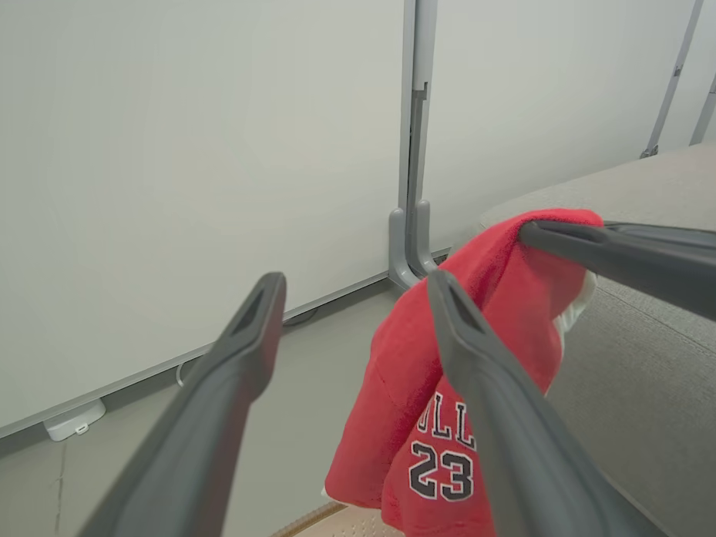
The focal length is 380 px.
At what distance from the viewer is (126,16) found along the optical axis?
0.460 meters

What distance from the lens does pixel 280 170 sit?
2.187 ft

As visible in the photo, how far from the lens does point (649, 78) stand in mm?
1100

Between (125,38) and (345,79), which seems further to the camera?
(345,79)

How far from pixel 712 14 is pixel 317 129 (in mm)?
1322

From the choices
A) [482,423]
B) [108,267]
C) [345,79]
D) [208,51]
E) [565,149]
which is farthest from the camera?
[565,149]

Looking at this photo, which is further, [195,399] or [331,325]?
[331,325]

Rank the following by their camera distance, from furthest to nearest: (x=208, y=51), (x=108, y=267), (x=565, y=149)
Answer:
1. (x=565, y=149)
2. (x=108, y=267)
3. (x=208, y=51)

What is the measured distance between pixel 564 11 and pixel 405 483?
1041mm

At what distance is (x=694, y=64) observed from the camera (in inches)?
43.85

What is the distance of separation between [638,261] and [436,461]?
0.136 metres

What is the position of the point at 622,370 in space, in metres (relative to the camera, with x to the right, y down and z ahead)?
(0.290, 0.112, 0.403)

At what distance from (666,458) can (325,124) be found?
0.665 meters

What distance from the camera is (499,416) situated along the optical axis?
2.45 inches

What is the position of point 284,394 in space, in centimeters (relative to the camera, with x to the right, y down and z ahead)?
(-14.1, 24.5, 74.3)

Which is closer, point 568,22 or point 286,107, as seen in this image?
point 286,107

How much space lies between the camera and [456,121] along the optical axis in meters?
0.829

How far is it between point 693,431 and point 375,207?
62.9cm

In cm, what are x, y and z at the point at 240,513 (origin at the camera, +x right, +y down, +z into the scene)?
(-17.3, 36.3, 56.7)

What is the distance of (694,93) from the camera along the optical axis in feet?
3.745

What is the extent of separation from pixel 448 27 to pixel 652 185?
1.549 feet

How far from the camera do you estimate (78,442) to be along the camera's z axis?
672mm

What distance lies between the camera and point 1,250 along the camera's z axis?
50.5 cm
